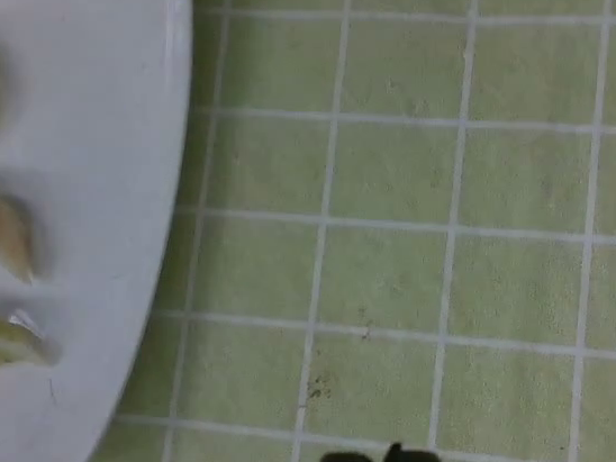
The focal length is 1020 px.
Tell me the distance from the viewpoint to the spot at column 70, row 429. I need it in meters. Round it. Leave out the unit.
0.37
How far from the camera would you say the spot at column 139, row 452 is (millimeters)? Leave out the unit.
371
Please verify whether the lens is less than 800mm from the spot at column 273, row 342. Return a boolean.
True
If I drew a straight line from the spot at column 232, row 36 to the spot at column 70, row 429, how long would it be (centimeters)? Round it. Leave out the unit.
16
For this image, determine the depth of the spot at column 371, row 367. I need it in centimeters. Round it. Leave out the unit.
36
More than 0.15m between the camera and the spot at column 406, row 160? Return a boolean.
True
